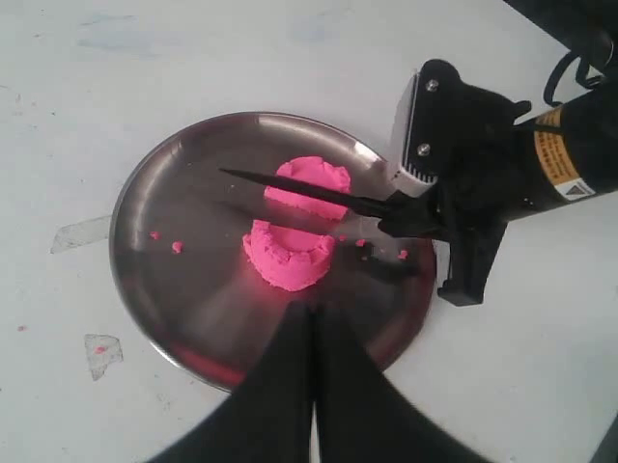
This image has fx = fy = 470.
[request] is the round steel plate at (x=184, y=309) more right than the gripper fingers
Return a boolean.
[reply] False
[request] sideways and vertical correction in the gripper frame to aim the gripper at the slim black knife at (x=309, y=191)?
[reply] Left by 0.1cm, down by 3.5cm.
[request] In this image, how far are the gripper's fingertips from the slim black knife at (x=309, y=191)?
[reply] 22.5cm.
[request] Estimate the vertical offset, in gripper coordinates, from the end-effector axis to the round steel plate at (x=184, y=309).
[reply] Down by 11.4cm.
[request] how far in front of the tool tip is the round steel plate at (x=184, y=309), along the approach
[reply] 19.4cm.
